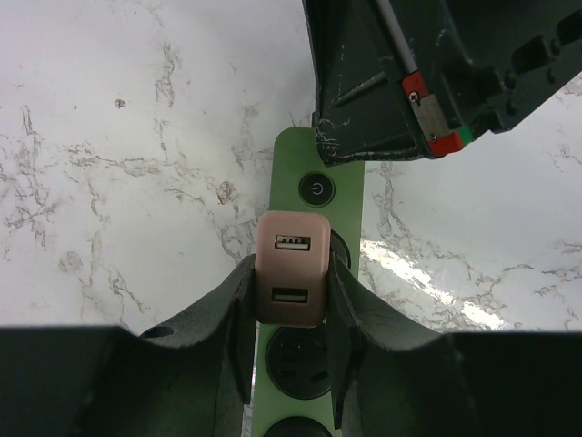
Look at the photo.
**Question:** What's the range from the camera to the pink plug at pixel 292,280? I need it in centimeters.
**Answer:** 12.3 centimeters

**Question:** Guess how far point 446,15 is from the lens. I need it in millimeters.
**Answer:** 62 millimeters

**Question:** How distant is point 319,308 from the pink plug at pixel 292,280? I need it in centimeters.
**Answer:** 1.3 centimeters

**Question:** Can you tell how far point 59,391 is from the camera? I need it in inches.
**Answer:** 1.2 inches

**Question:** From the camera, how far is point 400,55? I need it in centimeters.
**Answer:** 7.8 centimeters

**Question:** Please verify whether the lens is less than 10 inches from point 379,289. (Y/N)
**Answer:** Y

